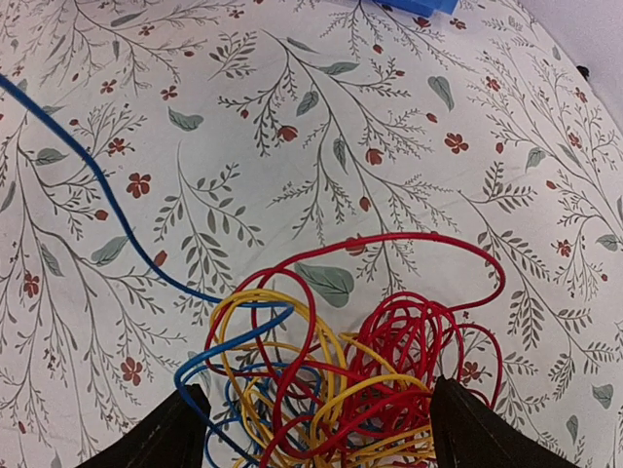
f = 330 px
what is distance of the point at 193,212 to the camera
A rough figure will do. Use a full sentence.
The camera sees the point at 193,212 at a depth of 17 centimetres.
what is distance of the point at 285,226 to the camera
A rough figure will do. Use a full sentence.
The camera sees the point at 285,226 at a depth of 17 centimetres.
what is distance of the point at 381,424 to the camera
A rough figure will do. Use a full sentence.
The camera sees the point at 381,424 at a depth of 14 centimetres.
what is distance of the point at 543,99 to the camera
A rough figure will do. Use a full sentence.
The camera sees the point at 543,99 at a depth of 23 centimetres.
